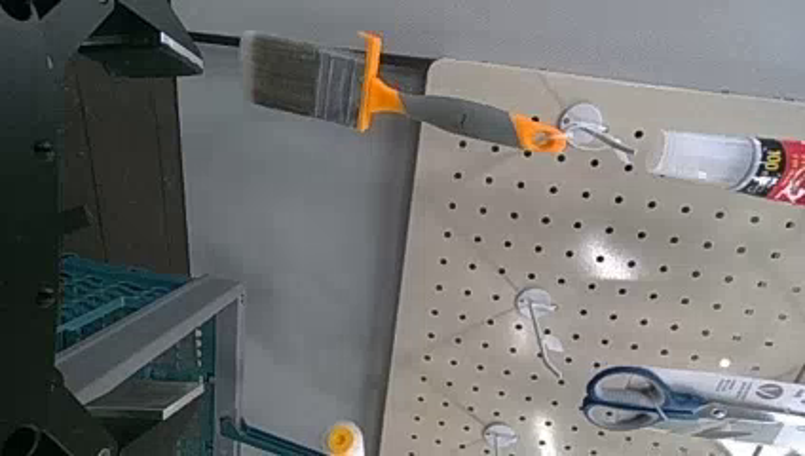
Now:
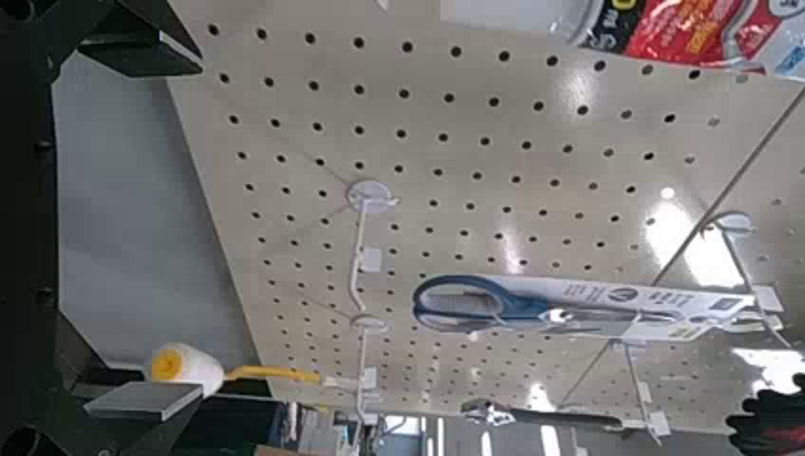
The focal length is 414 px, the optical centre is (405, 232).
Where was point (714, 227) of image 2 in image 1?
out of view
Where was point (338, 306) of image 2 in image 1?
[476, 410]
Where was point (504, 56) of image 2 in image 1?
[651, 204]
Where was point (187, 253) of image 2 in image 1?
[346, 348]
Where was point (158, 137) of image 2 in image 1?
[370, 247]
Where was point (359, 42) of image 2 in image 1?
[554, 190]
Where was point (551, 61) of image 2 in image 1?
[685, 210]
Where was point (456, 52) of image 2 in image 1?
[619, 200]
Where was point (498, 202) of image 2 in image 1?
[637, 315]
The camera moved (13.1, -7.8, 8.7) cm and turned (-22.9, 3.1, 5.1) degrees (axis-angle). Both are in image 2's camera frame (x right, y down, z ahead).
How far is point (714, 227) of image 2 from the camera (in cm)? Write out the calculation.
Match in image 1: out of view, so can't triangulate
Estimated depth ≈ 32.3 cm
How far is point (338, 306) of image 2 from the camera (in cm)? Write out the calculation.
Match in image 1: (476, 410)
Lens distortion: small
Corrected for the turn = (476, 410) rotated by (22.9, -3.1, -5.1) degrees = (455, 229)
Parallax in x = 455 - 338 = 117 px
Pixels from centre = 455 - 405 = 50 px
Depth = (focal length · move right - pixels from centre · move ahead) / parallax = (414 · 13.1 - 50 · 8.7) / 117 = (5423.4 - 435) / 117 = 4988.4 / 117 = 42.6 cm
